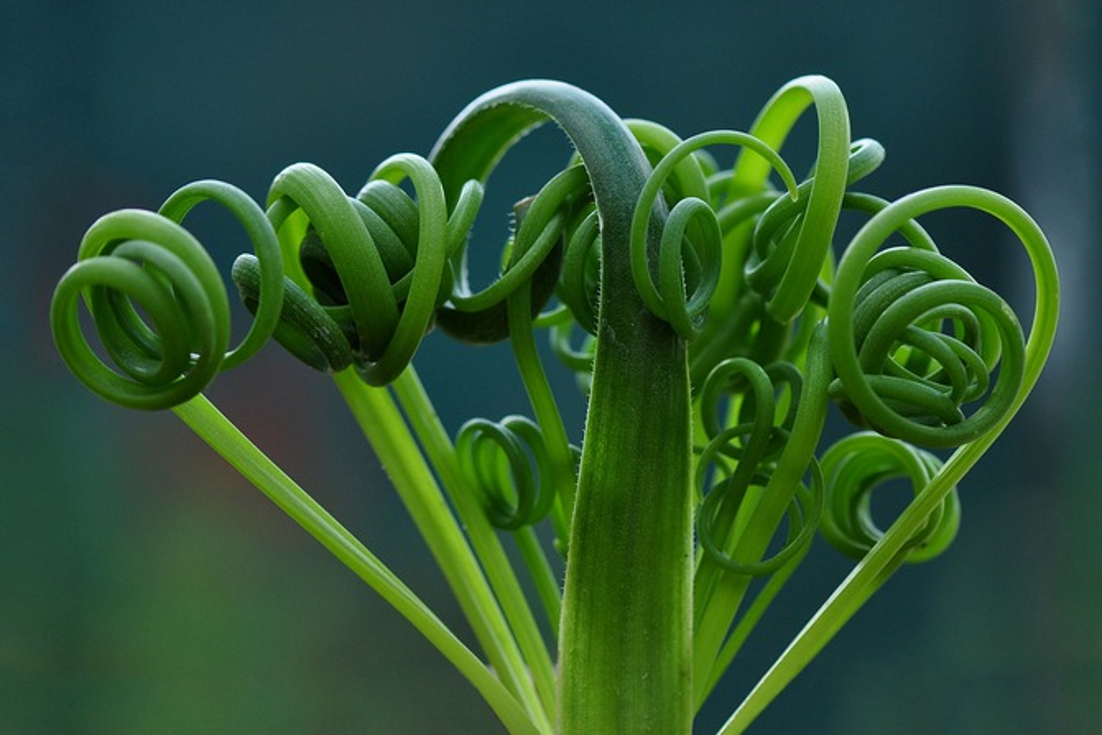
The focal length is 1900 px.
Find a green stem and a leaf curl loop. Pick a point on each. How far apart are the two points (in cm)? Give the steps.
Green stem: pixel (479, 531), depth ≈ 19.3 cm
Leaf curl loop: pixel (923, 331), depth ≈ 16.7 cm
Difference in the image plane ≈ 4.5 cm
Depth difference = 19.3 − 16.7 = 2.6 cm
Distance = √(difference in the image plane² + depth difference²) = √(4.5² + 2.6²) = 5.2 cm
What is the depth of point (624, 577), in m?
0.173
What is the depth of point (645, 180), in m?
0.171
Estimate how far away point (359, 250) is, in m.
0.165
